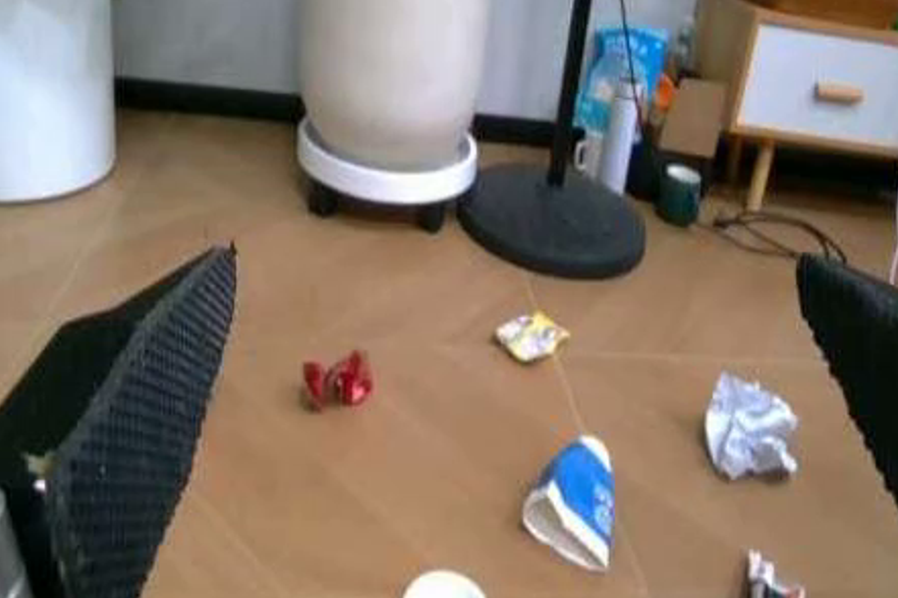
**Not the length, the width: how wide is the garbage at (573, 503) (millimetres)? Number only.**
114

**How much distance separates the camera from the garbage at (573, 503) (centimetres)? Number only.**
77

